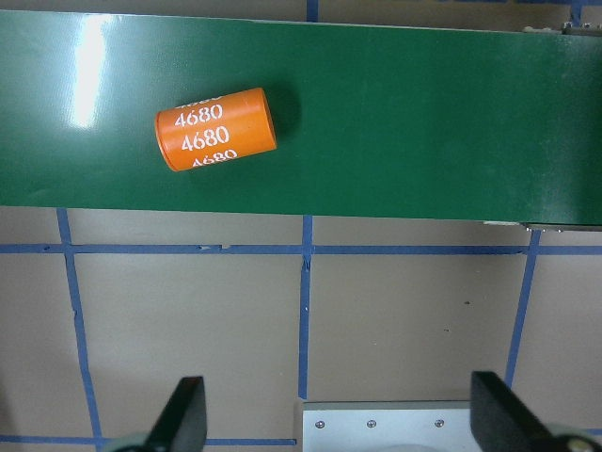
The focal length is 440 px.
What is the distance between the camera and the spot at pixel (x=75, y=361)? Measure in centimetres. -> About 48.9 centimetres
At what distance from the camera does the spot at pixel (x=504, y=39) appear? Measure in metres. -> About 0.330 metres
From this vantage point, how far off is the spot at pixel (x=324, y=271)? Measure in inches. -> About 18.1 inches
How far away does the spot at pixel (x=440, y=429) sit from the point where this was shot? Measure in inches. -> About 20.2 inches
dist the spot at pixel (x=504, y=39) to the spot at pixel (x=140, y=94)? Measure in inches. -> About 11.1 inches
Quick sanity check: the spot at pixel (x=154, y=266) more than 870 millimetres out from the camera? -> Nope
